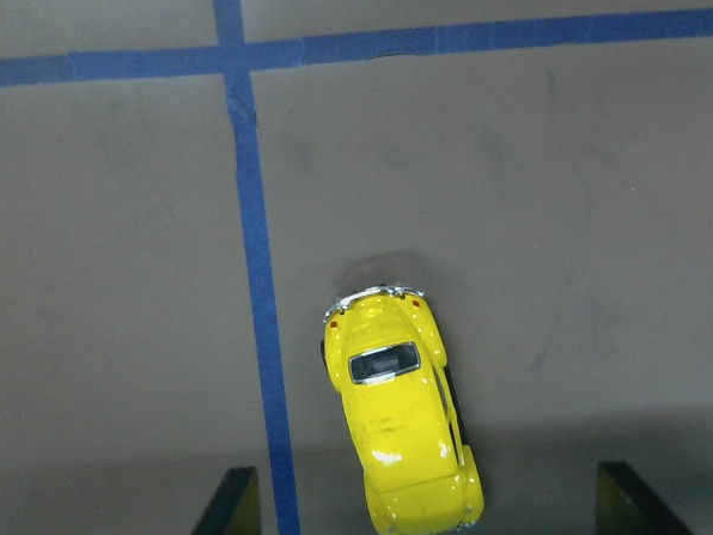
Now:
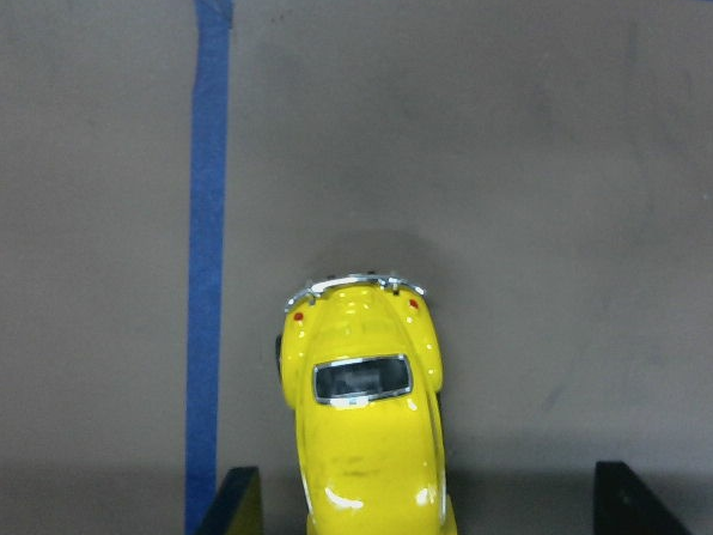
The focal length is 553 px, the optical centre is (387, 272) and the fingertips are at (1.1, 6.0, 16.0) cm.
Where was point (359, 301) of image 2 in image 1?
[375, 307]
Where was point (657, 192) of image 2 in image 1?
[593, 191]
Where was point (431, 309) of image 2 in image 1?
[431, 305]
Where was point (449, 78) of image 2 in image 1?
[418, 134]
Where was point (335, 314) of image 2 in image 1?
[359, 318]
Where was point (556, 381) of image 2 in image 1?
[540, 347]
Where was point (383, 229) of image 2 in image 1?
[387, 251]
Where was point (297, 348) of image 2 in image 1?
[336, 347]
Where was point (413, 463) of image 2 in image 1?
[427, 418]
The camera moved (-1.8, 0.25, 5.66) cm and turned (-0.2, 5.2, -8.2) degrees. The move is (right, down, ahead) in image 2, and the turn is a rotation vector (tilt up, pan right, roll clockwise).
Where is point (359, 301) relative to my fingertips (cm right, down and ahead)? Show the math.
Same point in image 1: (375, 307)
Lens distortion: small
Without the rotation = (375, 307) rotated by (0.2, -5.2, 8.2) degrees = (320, 300)
Disparity in x = 320 − 359 = -39 px
Pixels from centre = 320 − 387 = -67 px
Depth = (focal length × move right − pixels from centre × move ahead) ÷ disparity = (553 × (-1.8) − (-67) × 5.66) ÷ (-39) = (-995.4 − (-379.22)) ÷ (-39) = -616.18 ÷ (-39) = 15.8 cm
Right of the camera = (x − centre x) × depth ÷ focal length = (359 − 387) × 15.8 ÷ 553 = -0.8 cm
Down from the camera = (y − centre y) × depth ÷ focal length = (301 − 272) × 15.8 ÷ 553 = 0.8 cm
Offset = (right, down, depth) − fingertips = (-0.8, 0.8, 15.8) − (1.1, 6.0, 16.0) = (-1.9, -5.2, -0.2) cm
Would the fingertips close on that exact spot? no
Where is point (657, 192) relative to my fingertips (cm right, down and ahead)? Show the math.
Same point in image 1: (593, 191)
Lens distortion: small
Without the rotation = (593, 191) rotated by (0.2, -5.2, 8.2) degrees = (547, 217)
Disparity in x = 547 − 657 = -110 px
Pixels from centre = 547 − 387 = 160 px
Depth = (focal length × move right − pixels from centre × move ahead) ÷ disparity = (553 × (-1.8) − 160 × 5.66) ÷ (-110) = (-995.4 − 905.6) ÷ (-110) = -1901 ÷ (-110) = 17.3 cm
Right of the camera = (x − centre x) × depth ÷ focal length = (657 − 387) × 17.3 ÷ 553 = 8.4 cm
Down from the camera = (y − centre y) × depth ÷ focal length = (192 − 272) × 17.3 ÷ 553 = -2.5 cm
Offset = (right, down, depth) − fingertips = (8.4, -2.5, 17.3) − (1.1, 6.0, 16.0) = (7.3, -8.5, 1.3) cm
Would the fingertips close on that exact spot? no
